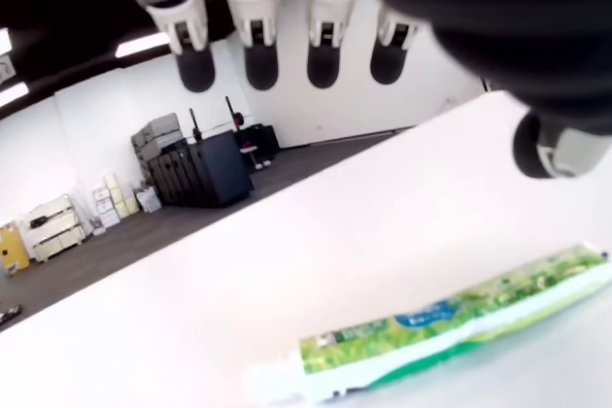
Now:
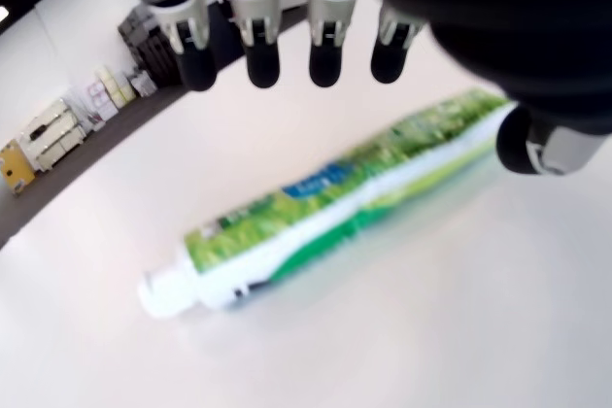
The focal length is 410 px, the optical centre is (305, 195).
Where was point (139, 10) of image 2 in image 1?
[154, 124]
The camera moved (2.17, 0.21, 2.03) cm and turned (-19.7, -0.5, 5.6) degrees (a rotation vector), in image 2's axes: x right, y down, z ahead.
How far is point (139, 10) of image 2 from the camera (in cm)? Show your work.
In image 1: (154, 124)
Lens distortion: too large to triangulate
Depth ≈ 435.5 cm
